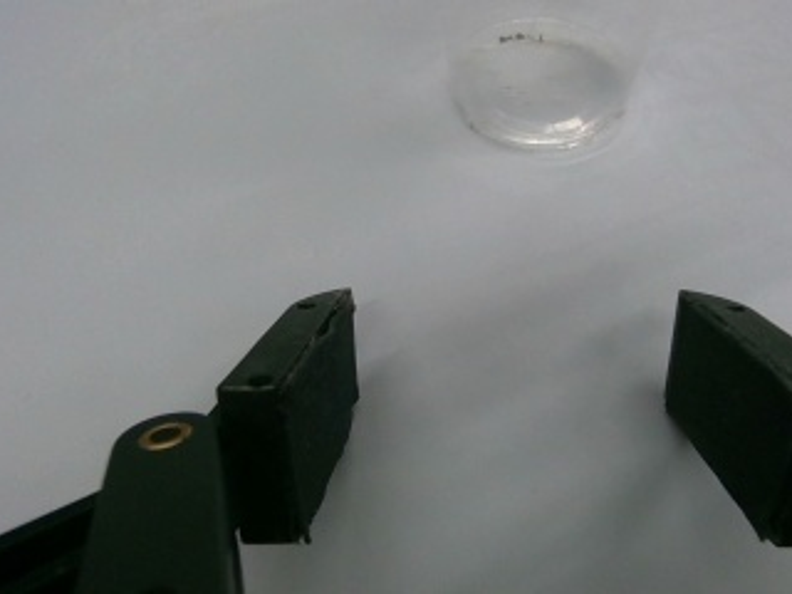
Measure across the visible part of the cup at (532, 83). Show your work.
Physical size ≈ 5.1 cm
Edge pixels: (452, 67), (625, 102)
Size in pixels = √((625 − 452)² + (102 − 67)²) = 177 px
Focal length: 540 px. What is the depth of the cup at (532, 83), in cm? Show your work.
Depth = focal length × physical size / size in pixels = 540 × 5.1 / 177 = 15.6 cm
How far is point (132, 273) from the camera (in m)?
0.129
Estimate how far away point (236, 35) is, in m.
0.171
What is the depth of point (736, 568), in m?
0.097
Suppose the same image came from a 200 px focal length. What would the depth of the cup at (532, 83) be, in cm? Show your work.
Depth = focal length × physical size / size in pixels = 200 × 5.1 / 177 = 5.8 cm
